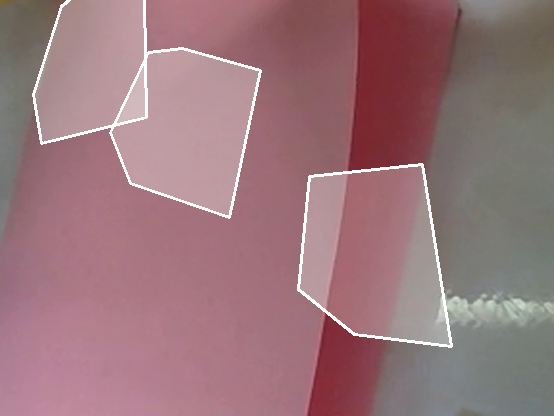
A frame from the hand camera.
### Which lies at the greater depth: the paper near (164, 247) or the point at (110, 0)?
The point at (110, 0).

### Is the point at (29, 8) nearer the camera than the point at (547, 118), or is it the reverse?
The point at (547, 118).

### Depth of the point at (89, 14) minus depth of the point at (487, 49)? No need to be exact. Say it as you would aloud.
Two inches.

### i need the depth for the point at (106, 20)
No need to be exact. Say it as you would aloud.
Six inches.

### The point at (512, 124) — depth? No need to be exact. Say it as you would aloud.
Four inches.

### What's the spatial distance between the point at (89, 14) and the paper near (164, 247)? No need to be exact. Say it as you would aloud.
Two inches.

